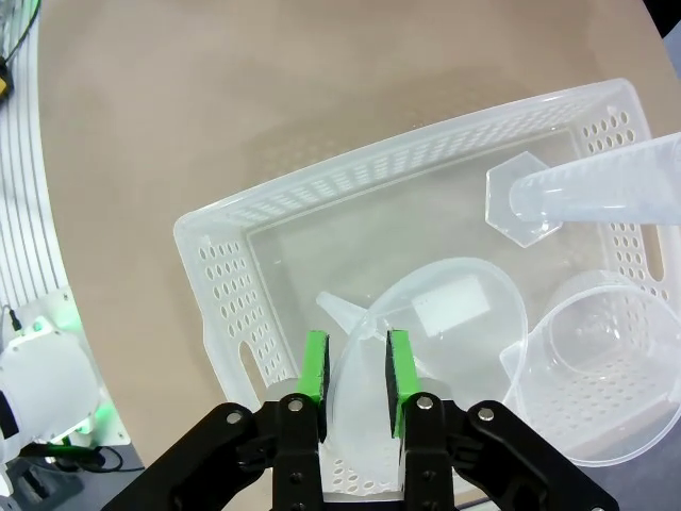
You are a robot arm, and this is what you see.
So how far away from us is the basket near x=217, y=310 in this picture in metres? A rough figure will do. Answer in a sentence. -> The basket near x=217, y=310 sits about 0.21 metres away.
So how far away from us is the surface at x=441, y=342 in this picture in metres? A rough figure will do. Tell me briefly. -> Looks like 0.26 metres.
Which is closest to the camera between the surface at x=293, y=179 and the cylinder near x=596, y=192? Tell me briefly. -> Looks like the cylinder near x=596, y=192.
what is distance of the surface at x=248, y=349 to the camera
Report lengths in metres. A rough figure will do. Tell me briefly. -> About 0.28 metres from the camera.
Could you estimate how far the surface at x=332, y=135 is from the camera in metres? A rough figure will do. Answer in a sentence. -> I'd estimate 0.26 metres.
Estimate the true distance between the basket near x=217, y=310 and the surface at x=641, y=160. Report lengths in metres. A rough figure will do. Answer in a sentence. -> I get 0.22 metres.
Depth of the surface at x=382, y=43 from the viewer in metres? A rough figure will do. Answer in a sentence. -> The depth is 0.25 metres.
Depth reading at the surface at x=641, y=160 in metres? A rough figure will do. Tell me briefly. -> 0.11 metres, roughly.
